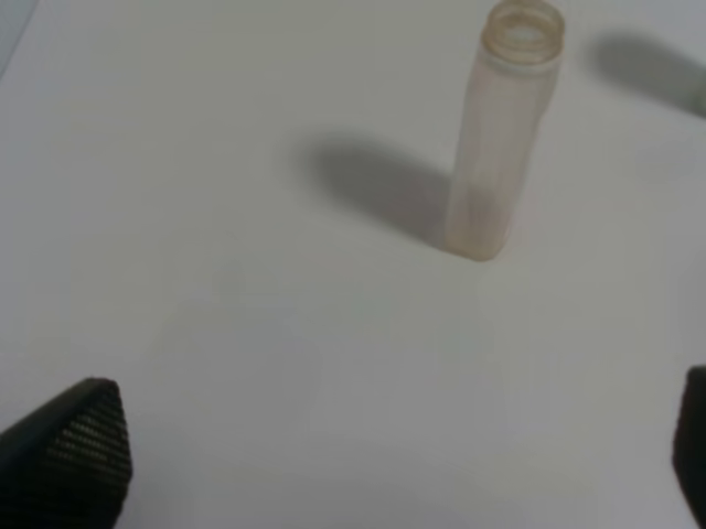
<question>how much further back is the spot at pixel (644, 189) compared to the spot at pixel (475, 128)
(Unit: m) Use a full sentence.</question>
<answer>The camera's distance to the spot at pixel (644, 189) is greater than its distance to the spot at pixel (475, 128) by 0.114 m.</answer>
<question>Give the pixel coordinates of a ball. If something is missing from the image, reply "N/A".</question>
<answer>N/A</answer>
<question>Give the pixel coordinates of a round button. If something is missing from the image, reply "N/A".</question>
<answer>N/A</answer>
<question>Locate a bottle and estimate the distance from the camera (m). If something is missing from the image, reply "N/A".</question>
<answer>(495, 143), 0.357 m</answer>
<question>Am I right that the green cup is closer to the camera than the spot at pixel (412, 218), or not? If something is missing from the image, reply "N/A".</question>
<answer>N/A</answer>
